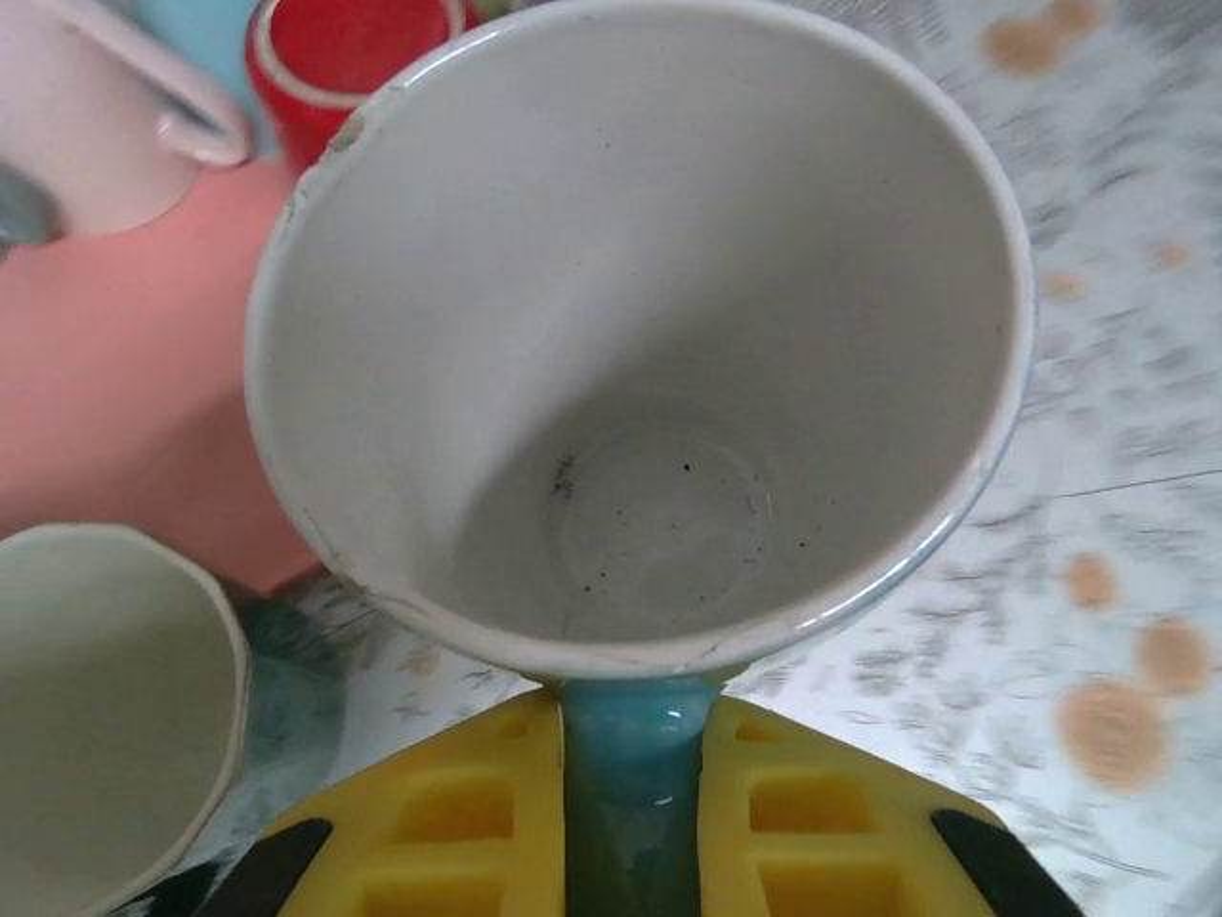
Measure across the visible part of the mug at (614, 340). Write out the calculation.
Physical size ≈ 7.8 cm
Endpoints: (247, 340), (1032, 340)
Size in pixels = 1032 − 247 = 785 px
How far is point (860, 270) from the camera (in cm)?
10.0
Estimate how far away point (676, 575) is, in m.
0.143
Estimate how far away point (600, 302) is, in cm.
12.9
